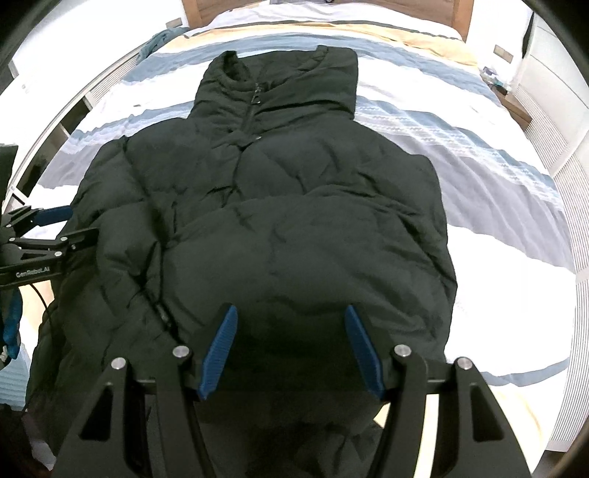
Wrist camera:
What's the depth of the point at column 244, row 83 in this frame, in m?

0.280

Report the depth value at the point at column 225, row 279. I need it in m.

0.139

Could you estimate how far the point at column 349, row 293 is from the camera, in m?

0.129

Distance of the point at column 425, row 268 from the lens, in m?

0.149

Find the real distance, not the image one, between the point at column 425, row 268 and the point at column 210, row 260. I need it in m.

0.155

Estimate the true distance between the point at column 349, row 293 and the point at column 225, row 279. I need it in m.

0.077

